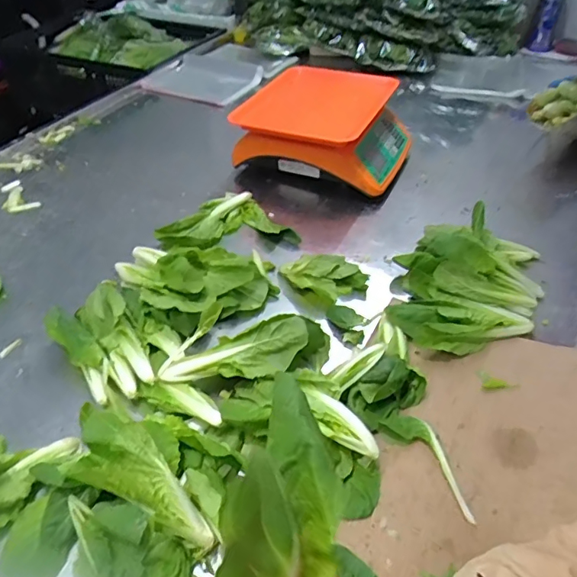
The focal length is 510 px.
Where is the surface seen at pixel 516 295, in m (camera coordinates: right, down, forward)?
(0.296, 0.009, 0.662)

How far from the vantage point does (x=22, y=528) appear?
0.460 metres

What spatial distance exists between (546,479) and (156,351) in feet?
1.454

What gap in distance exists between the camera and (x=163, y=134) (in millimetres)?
1077

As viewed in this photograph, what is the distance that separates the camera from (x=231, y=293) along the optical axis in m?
0.688

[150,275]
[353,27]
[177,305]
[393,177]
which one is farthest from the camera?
[353,27]

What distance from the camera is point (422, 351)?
24.10 inches

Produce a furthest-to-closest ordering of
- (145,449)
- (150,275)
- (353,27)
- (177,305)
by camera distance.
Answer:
(353,27)
(150,275)
(177,305)
(145,449)

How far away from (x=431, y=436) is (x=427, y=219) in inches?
16.78

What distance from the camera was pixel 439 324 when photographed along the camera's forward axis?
2.022ft

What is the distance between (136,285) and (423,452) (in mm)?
410

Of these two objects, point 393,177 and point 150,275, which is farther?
point 393,177

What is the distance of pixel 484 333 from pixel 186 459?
1.246 ft

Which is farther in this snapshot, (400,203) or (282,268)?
(400,203)

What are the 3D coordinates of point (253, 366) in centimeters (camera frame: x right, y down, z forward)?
(-3.9, 8.7, 56.5)

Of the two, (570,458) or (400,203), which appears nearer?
(570,458)

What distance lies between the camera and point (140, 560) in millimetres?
420

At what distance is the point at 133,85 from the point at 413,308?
93.2cm

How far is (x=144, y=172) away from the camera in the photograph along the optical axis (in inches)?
37.60

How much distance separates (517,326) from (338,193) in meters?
0.373

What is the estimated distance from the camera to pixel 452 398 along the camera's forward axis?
1.901 ft

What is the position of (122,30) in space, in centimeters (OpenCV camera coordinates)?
(-46.4, -72.2, 142.1)

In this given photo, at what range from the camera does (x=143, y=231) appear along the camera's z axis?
81.7cm
